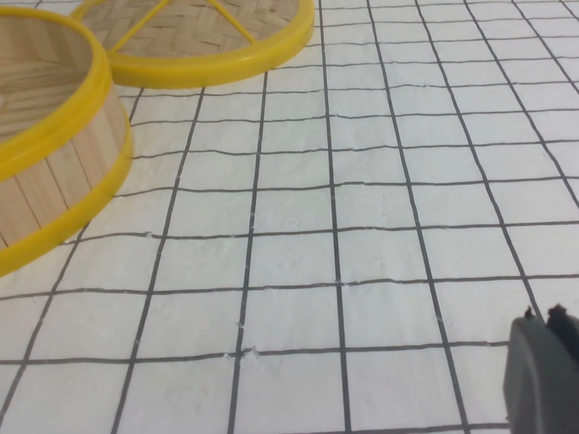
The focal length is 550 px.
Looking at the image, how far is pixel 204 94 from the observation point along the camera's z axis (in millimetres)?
436

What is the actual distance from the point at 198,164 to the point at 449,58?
0.240 meters

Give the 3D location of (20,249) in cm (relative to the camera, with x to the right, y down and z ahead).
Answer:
(-14.3, 1.7, 30.5)

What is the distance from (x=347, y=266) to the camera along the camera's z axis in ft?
0.954

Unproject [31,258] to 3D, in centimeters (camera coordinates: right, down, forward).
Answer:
(-14.0, 2.3, 31.0)

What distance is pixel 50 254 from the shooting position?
31.2 centimetres

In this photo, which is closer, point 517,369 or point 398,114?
point 517,369

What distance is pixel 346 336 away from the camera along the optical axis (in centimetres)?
25.8

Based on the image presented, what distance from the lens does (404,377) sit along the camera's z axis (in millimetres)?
239

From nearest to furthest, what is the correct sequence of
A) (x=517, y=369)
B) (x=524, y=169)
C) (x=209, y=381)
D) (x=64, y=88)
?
1. (x=517, y=369)
2. (x=209, y=381)
3. (x=524, y=169)
4. (x=64, y=88)

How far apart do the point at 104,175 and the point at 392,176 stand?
177 millimetres

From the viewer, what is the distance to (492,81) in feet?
1.409

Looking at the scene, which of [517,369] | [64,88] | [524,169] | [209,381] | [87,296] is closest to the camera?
[517,369]

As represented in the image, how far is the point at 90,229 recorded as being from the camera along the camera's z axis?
1.070 ft

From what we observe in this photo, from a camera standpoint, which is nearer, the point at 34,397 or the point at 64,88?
the point at 34,397

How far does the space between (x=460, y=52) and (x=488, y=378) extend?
12.68 inches

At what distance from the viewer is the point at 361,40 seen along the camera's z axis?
1.626 feet

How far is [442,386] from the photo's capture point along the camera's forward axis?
234mm

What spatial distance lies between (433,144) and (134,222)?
0.201 meters

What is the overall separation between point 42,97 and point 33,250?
136 millimetres

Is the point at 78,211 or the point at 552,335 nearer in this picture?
the point at 552,335

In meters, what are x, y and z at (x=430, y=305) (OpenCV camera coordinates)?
(0.070, 0.044, 0.268)

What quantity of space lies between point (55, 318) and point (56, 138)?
93 millimetres
